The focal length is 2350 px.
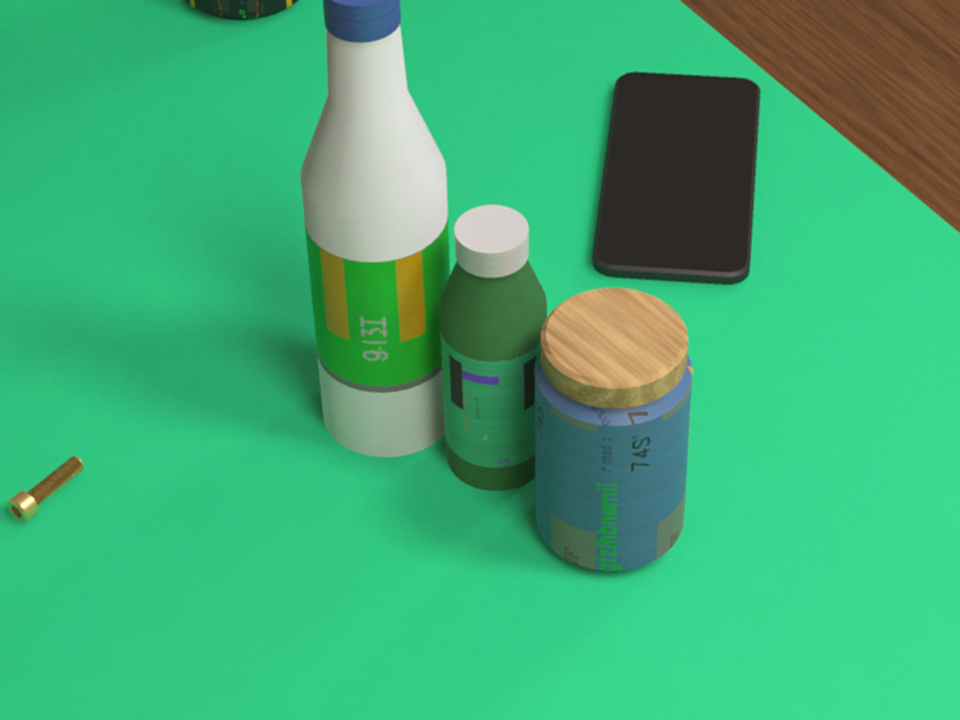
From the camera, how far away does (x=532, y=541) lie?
1.003 metres

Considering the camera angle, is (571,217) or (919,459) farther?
(571,217)

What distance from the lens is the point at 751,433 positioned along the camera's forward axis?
1.046 meters

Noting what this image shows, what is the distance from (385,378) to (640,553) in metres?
0.133

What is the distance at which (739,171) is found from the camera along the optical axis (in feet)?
3.826

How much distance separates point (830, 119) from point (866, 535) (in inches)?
51.20

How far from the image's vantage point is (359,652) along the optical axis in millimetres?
961

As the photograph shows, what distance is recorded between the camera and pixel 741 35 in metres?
2.355

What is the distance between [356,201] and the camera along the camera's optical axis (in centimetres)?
94.3

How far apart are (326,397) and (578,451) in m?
0.147

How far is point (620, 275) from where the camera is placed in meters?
1.120

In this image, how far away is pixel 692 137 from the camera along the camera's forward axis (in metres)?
1.187

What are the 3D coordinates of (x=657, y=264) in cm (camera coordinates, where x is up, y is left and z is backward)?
(4.5, -8.4, -111.7)

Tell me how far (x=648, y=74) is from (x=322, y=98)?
0.561 feet

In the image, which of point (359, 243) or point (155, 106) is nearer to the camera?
point (359, 243)

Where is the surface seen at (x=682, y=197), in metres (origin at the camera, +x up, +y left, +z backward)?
(0.080, -0.099, -1.153)

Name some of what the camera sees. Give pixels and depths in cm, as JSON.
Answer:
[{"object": "bottle", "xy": [375, 240], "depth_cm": 95.3}, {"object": "jar", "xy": [612, 428], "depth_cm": 92.3}]

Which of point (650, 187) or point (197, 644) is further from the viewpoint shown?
point (650, 187)
